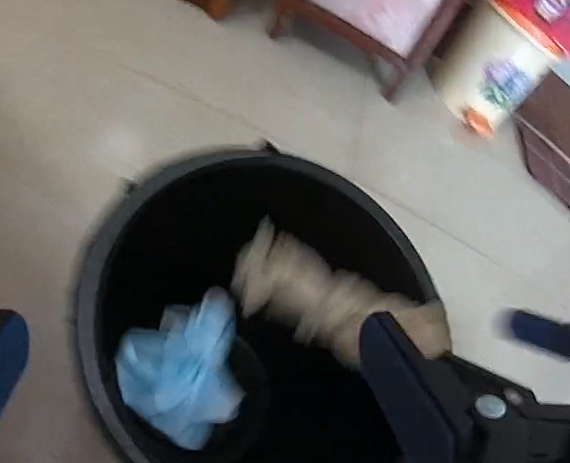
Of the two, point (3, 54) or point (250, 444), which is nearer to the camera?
point (250, 444)

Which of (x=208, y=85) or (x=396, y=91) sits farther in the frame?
(x=396, y=91)

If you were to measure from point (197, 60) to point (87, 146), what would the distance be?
28.7 cm

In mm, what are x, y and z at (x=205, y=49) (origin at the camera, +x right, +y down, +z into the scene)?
(-136, -333, 743)

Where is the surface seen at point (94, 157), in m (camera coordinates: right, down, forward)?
(-0.247, -0.096, 0.529)

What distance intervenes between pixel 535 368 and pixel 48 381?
0.782 m

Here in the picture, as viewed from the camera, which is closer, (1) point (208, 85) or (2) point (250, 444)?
(2) point (250, 444)

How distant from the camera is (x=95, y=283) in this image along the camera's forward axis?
20.8 centimetres

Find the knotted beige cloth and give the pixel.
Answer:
[316, 291]

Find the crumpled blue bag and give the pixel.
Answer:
(180, 377)

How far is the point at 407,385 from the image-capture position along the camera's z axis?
4.11 inches

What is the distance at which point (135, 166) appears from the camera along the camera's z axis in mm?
549

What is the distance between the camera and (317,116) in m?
0.767

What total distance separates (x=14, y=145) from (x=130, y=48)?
0.292 m

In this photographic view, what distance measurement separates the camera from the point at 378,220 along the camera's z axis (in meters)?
0.323

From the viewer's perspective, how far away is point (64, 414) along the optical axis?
0.364 metres

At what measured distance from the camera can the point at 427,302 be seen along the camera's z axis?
30.3 cm

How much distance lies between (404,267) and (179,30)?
0.653m

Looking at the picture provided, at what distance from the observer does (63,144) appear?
1.699 feet
